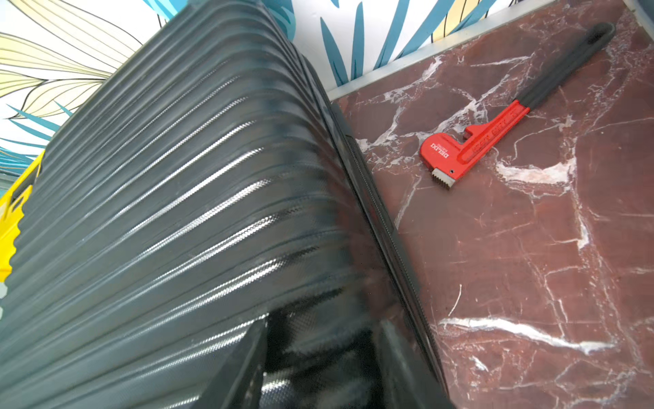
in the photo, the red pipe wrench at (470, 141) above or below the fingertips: above
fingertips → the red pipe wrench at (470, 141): 26.5 cm
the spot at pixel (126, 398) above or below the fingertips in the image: below
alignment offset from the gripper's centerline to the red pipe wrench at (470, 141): 16.8 cm right; 2.8 cm up
